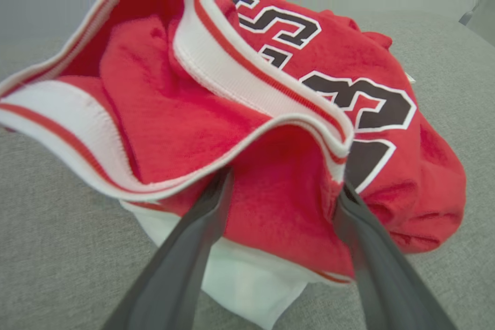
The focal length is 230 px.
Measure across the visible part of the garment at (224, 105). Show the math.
Actual span ≈ 22.0 cm
Edges: (65, 45), (464, 195)
Span in pixels = √((464 - 65)² + (195 - 45)²) = 426 px
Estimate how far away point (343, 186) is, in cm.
8.8
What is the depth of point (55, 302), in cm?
11.0
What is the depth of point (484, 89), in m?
0.270
